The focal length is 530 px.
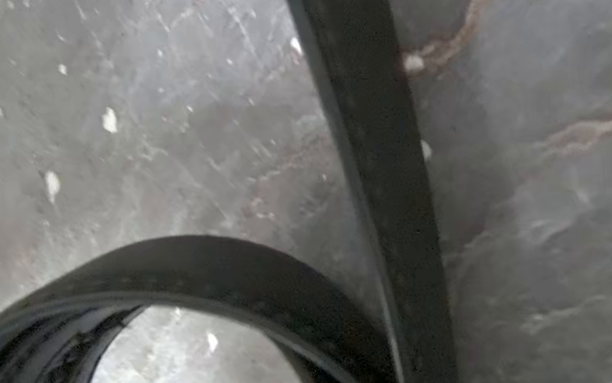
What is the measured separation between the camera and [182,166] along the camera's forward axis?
0.167 meters

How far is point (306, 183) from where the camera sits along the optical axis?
5.24 inches

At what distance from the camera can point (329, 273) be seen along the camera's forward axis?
13.5cm

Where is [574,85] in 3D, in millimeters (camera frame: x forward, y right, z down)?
(82, 46, -17)

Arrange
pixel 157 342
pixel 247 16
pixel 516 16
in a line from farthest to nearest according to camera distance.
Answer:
1. pixel 157 342
2. pixel 247 16
3. pixel 516 16

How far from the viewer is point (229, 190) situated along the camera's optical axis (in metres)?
0.154

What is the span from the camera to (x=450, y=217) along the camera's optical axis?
0.106 metres

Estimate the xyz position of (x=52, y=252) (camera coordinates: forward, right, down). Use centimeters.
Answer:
(23.9, -9.3, 2.2)

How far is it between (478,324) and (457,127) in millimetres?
40

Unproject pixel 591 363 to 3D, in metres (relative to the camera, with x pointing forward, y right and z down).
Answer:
(0.091, 0.054, 0.031)

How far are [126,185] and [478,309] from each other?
126mm

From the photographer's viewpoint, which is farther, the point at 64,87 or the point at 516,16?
the point at 64,87

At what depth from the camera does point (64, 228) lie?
226 millimetres

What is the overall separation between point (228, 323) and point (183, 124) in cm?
5.6

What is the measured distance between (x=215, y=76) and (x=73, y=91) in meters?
0.071

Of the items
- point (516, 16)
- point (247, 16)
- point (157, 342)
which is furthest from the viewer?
point (157, 342)

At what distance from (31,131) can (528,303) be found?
0.193 m

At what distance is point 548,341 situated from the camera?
0.096m

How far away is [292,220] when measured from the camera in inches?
5.51

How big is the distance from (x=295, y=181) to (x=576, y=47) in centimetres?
7.5

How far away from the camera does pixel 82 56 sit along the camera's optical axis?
189 millimetres

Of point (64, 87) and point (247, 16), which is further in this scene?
point (64, 87)

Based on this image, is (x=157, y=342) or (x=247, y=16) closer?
(x=247, y=16)
